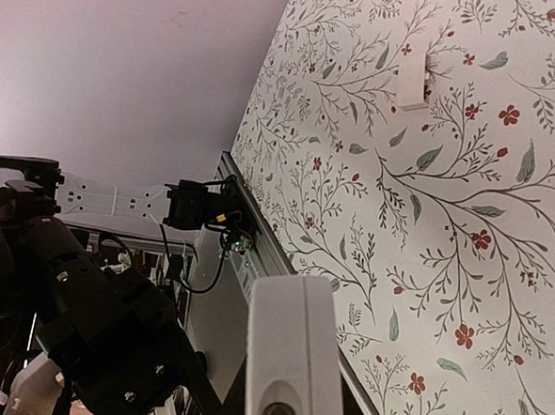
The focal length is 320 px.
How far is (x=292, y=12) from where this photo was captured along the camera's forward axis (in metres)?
0.56

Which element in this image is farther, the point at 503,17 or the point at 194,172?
the point at 194,172

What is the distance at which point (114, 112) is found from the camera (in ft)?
2.14

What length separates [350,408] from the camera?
61 millimetres

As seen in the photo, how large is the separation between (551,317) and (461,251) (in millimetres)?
89

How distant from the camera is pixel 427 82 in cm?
26.5

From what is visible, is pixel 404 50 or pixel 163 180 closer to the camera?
pixel 404 50

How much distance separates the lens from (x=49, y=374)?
0.12 m

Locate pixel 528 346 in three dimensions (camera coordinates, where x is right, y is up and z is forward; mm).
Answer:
(165, -94, 153)

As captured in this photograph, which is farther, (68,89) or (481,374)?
(68,89)

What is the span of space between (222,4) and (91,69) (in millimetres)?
321

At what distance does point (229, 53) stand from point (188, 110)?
0.16 m

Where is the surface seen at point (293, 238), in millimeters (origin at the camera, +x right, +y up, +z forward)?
(23, -42, 440)

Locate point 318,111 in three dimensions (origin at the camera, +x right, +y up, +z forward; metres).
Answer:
(0.056, 0.133, 0.429)

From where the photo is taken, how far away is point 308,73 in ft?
1.54

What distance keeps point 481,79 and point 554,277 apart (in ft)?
0.54

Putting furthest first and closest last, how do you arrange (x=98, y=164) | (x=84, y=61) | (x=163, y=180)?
(x=163, y=180) > (x=98, y=164) > (x=84, y=61)

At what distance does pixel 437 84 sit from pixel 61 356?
0.33 meters

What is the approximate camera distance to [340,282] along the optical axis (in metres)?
0.34

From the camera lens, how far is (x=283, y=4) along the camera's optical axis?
0.63 metres

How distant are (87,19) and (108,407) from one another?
0.71 meters

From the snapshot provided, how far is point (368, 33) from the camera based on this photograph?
1.144 feet

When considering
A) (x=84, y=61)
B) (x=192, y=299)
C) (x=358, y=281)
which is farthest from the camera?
(x=192, y=299)
